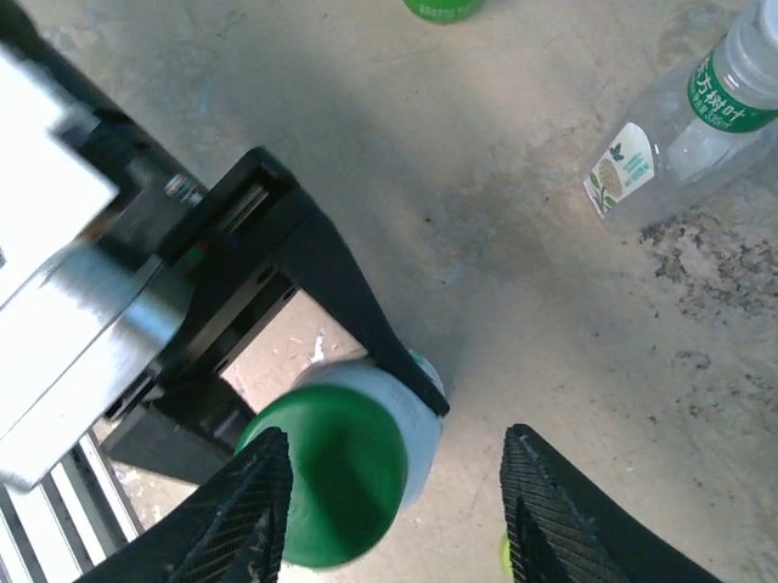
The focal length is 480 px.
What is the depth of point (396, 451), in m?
0.110
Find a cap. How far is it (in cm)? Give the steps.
Pixel: (326, 486)
Opposite edges: (298, 389), (365, 552)
Apparent size = √((365 - 298)² + (552 - 389)²) = 176 px
Actual size ≈ 4.0 cm
Depth = focal length · actual size / apparent size = 480 · 4.0 / 176 = 10.9 cm
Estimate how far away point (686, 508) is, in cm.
28.6
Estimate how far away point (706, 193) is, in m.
0.261
